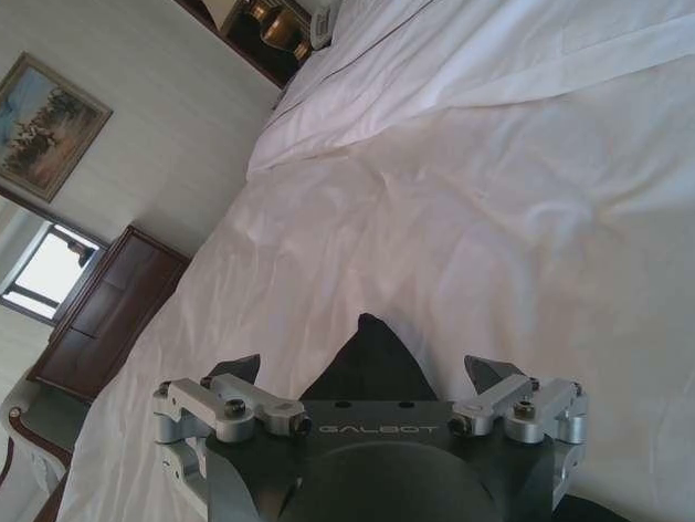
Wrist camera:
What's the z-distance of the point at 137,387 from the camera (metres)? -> Approx. 1.098 m
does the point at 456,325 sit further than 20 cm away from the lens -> Yes
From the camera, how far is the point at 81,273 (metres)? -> Approx. 3.127 m
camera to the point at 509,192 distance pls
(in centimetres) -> Approx. 39.7 cm
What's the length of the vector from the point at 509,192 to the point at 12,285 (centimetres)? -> Approx. 356.8 cm
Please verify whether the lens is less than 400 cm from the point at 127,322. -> Yes
